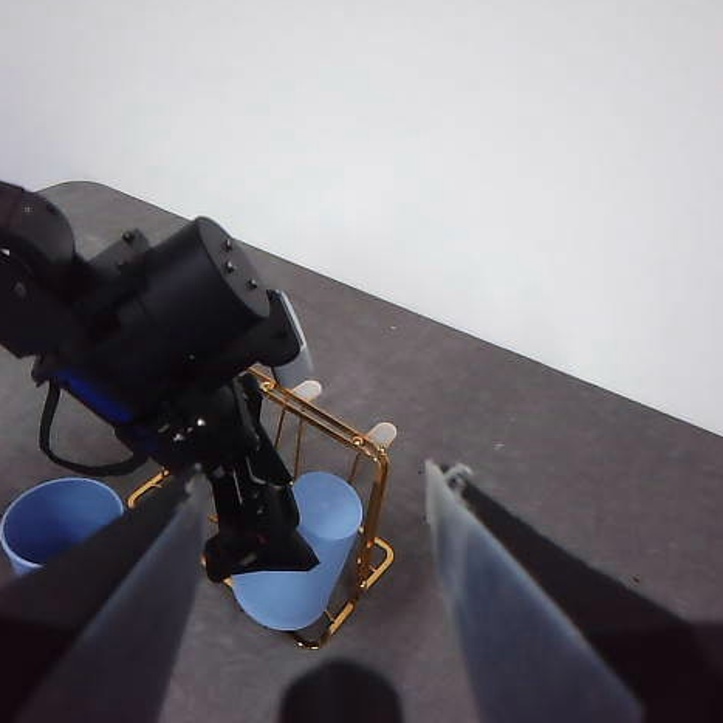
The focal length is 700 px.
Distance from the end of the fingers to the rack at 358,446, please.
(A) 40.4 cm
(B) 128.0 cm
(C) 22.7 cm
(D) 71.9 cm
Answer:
A
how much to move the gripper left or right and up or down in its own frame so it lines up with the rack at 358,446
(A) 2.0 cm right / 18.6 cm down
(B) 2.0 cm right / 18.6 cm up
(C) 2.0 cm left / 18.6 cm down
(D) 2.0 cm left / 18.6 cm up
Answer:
A
